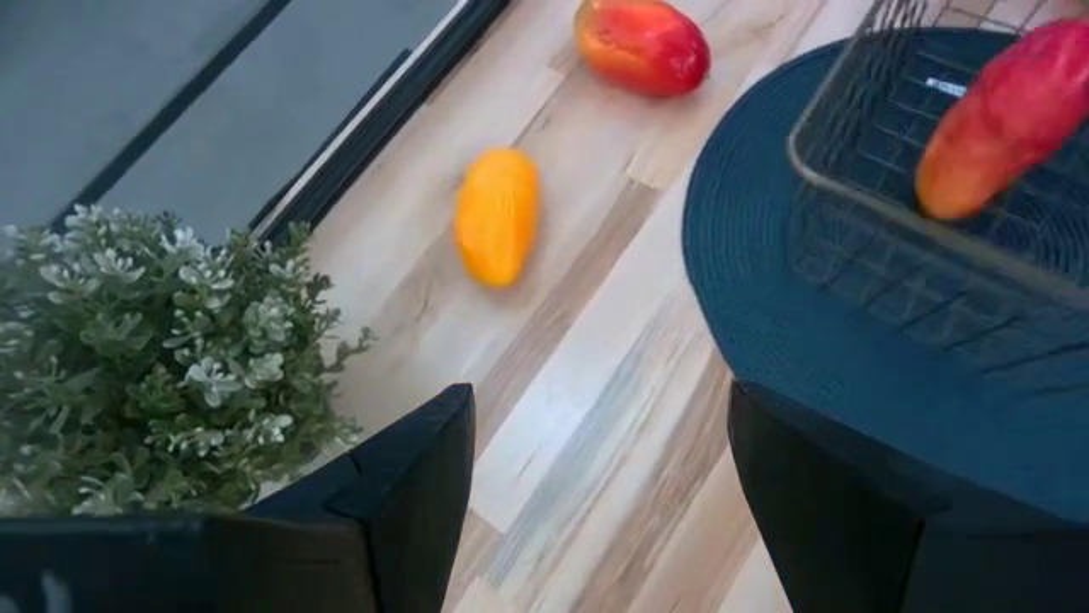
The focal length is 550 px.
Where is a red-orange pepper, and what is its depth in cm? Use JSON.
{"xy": [1004, 111], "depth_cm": 31.6}
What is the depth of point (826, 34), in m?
0.461
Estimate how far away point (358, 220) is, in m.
0.453
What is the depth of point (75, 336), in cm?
21.7
